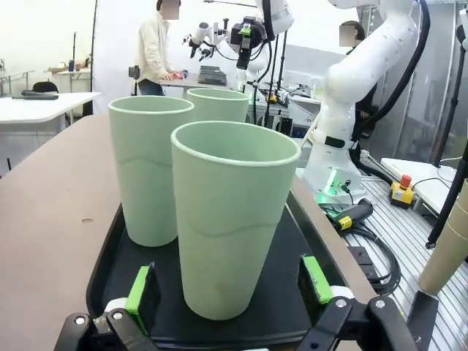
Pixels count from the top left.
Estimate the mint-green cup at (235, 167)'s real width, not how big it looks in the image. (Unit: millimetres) 72 millimeters
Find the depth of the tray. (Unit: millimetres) 222 millimeters
